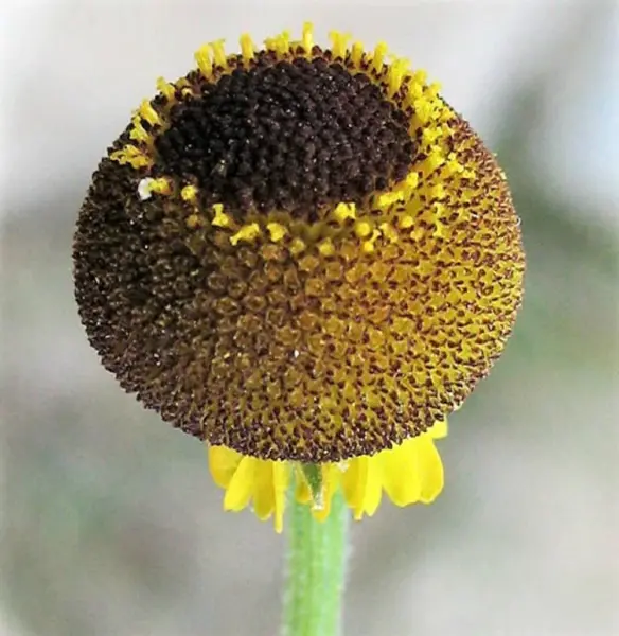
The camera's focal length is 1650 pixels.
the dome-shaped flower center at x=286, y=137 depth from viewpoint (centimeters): 4.8
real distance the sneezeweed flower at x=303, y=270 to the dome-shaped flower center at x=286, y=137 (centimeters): 0.4
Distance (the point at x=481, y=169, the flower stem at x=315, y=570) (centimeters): 1.7
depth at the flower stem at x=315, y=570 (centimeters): 5.9
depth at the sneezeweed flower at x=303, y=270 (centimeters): 4.7
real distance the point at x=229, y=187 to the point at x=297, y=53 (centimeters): 0.7
